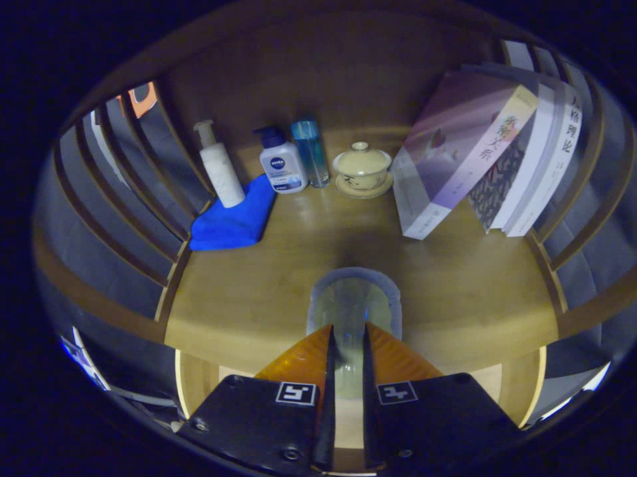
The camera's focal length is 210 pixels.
Camera-to-wooden countertop at (465, 291) range?
Options: 37.9 centimeters | 17.9 centimeters
17.9 centimeters
Looking at this photo, what's the depth of the blue cloth at (232, 218)?
Options: 30.6 centimeters | 109.5 centimeters | 57.9 centimeters
30.6 centimeters
What's the range from the camera to the point at (194, 136)?
Options: 12.9 centimeters | 28.0 centimeters
28.0 centimeters
So how far away from us is the saucer at (364, 193) in this picture?
Options: 55.8 centimeters | 29.3 centimeters
29.3 centimeters
what depth is the point at (472, 144) at
Options: 12.7 centimeters | 6.3 centimeters
12.7 centimeters
